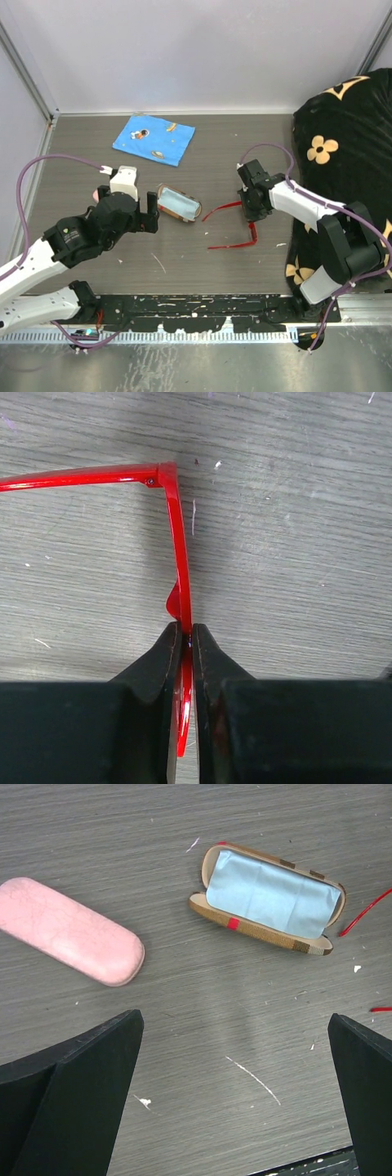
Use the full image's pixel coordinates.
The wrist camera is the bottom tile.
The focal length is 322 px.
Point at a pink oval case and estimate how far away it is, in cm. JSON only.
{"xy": [65, 942], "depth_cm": 30.7}
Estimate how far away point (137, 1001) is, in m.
0.346
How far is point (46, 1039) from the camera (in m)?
0.331
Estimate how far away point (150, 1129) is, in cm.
33.2
